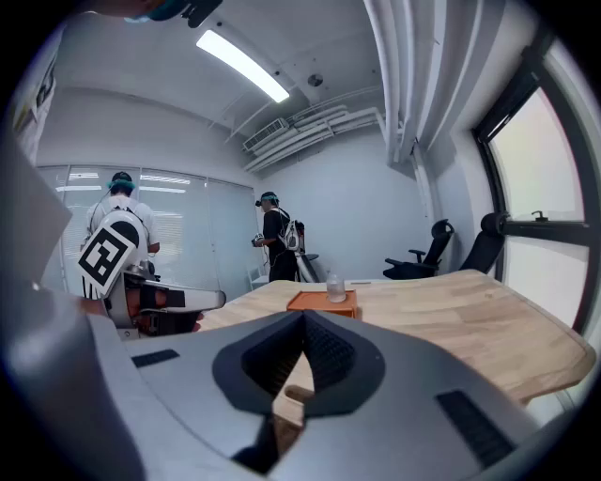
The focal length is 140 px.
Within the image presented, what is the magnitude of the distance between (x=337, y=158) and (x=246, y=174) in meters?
1.931

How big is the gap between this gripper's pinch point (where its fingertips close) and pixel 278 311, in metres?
0.585

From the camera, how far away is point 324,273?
2.606 meters

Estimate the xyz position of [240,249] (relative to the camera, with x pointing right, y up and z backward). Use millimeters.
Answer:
(-1202, -185, -2618)

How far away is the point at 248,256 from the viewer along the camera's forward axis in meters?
2.734

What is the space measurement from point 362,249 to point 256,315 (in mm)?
2037

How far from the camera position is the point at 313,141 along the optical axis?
2211 mm

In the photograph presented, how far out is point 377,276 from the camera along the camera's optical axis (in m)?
2.140

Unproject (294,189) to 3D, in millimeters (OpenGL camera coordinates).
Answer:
(-170, 1016, -2749)

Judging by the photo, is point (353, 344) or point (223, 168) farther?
point (223, 168)

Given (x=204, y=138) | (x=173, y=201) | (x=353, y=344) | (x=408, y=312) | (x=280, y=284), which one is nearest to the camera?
(x=353, y=344)

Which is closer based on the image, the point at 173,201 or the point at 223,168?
the point at 173,201

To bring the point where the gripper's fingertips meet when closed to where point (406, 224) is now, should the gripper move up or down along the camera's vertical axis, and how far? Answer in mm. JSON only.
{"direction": "up", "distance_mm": 294}

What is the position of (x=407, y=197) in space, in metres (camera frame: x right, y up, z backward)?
(1.588, 0.644, -1.834)

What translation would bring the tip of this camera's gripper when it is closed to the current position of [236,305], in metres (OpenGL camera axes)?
(-0.373, -0.323, -0.617)

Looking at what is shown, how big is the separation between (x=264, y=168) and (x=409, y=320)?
3.598 metres

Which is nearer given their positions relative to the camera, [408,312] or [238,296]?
[408,312]

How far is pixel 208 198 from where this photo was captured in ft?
7.074

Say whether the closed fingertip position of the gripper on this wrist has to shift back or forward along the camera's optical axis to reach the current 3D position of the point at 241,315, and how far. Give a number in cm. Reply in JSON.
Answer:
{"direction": "forward", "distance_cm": 50.5}

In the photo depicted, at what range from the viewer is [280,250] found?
4.929 ft

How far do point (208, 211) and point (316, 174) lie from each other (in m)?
2.058

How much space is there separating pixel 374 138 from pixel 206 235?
10.686 ft

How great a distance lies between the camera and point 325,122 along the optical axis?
6.021 feet

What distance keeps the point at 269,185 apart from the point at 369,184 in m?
2.072

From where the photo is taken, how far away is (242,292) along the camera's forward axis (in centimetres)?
251.7

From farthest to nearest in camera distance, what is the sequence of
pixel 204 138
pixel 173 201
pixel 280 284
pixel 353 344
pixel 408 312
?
pixel 204 138 > pixel 173 201 > pixel 280 284 > pixel 408 312 > pixel 353 344

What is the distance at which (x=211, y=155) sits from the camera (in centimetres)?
216.7
